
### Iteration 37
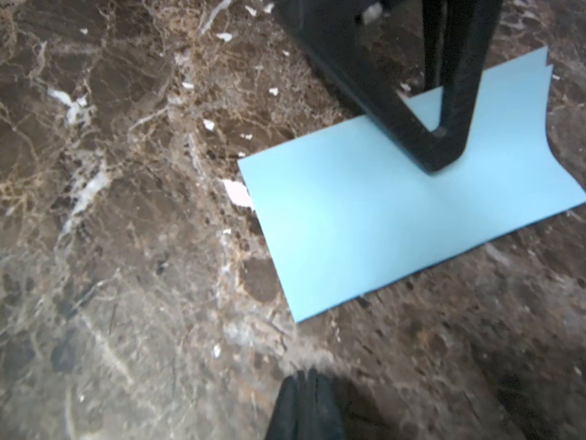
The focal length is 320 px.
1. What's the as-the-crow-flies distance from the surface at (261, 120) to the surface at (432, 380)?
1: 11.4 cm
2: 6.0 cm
1

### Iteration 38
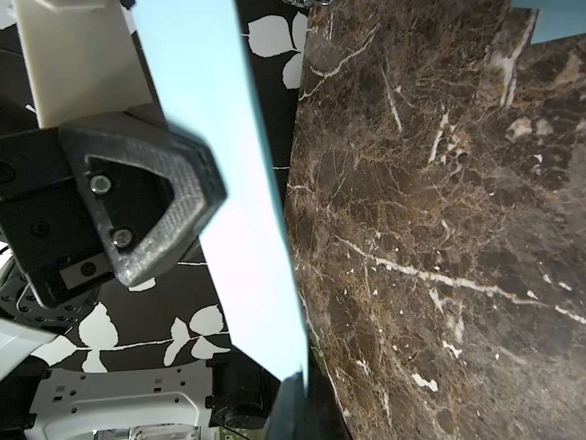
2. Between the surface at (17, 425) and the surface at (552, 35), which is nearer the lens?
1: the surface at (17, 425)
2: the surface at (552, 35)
2
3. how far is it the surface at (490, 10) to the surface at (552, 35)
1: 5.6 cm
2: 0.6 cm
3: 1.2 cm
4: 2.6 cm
1
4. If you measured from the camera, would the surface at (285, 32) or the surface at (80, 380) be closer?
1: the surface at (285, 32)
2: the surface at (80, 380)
2
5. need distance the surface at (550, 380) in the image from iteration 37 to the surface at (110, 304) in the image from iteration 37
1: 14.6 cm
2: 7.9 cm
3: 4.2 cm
1
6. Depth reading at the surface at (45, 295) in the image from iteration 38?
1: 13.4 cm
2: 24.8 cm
1
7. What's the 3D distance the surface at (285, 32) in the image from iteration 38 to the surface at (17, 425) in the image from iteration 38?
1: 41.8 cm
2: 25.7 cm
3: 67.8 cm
3
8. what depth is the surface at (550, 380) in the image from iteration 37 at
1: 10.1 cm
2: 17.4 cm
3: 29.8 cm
1
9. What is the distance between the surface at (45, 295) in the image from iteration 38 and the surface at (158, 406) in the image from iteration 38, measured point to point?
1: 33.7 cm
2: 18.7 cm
1
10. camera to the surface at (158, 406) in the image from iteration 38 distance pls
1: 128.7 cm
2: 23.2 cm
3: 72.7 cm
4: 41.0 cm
4
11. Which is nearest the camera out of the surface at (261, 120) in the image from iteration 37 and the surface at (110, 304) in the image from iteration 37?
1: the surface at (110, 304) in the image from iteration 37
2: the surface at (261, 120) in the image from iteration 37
1
